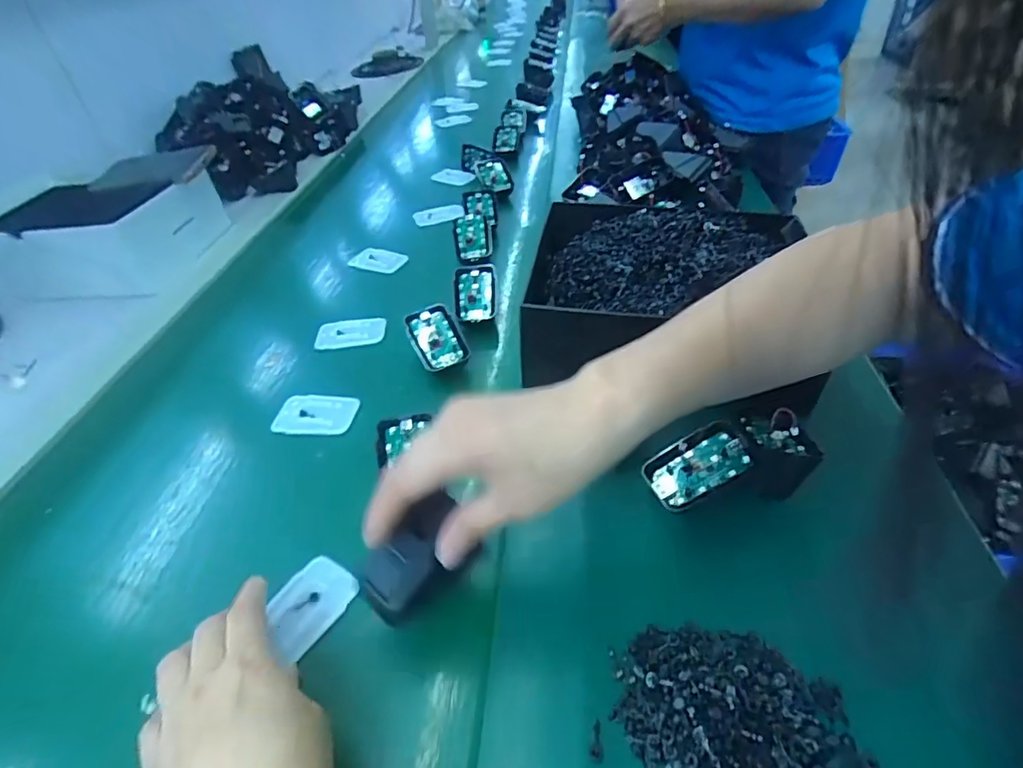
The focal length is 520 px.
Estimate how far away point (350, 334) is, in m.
0.540
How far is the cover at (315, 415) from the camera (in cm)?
45.7
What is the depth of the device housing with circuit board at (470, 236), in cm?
62.7
